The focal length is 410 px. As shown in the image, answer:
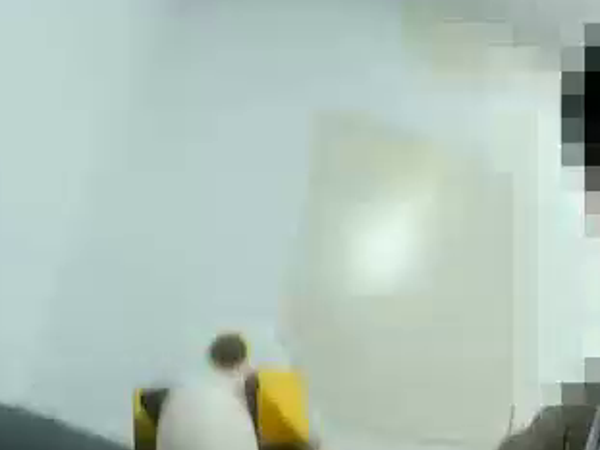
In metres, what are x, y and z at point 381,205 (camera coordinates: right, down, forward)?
(0.187, -0.048, 0.932)

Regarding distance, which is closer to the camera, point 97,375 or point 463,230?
point 97,375

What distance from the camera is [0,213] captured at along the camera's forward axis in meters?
0.562

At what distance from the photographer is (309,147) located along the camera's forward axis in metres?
0.963

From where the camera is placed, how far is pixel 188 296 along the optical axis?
814mm

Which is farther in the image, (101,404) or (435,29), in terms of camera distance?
(435,29)

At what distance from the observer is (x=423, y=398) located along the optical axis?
0.795 metres

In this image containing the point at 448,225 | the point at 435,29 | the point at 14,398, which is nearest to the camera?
the point at 14,398

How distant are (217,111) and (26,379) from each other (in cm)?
77.4

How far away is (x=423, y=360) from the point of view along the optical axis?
824mm

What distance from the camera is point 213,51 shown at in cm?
104.8

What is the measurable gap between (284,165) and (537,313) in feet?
2.362

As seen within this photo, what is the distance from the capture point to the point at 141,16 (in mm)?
917

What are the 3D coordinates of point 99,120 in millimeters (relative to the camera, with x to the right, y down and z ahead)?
(-437, -255, 833)

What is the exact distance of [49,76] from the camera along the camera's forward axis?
2.064 feet

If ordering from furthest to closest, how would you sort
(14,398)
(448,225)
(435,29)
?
(435,29), (448,225), (14,398)

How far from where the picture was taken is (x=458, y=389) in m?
0.810

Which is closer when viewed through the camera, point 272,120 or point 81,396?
point 81,396

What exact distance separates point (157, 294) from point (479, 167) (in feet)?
2.814

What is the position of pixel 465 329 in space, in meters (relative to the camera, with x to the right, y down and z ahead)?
(0.387, 0.213, 0.858)

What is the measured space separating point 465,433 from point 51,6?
1.206m

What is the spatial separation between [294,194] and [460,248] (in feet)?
1.342

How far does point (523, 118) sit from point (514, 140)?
0.360 feet
